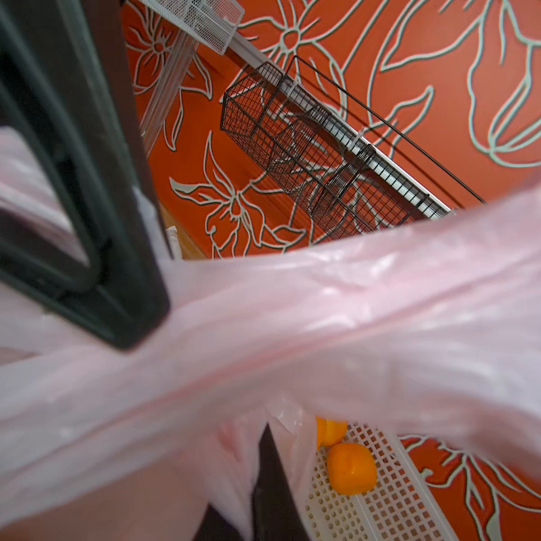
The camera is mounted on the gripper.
1. Tell me how wide the orange at (351, 466) is.
A: 7.2 centimeters
B: 11.6 centimeters
A
2. Give me the range from the camera to the orange at (351, 466).
A: 122.9 centimeters
B: 45.0 centimeters
C: 74.4 centimeters
B
3. Estimate the distance between the camera and the basket at (393, 513).
A: 46.5 centimeters
B: 27.0 centimeters
A
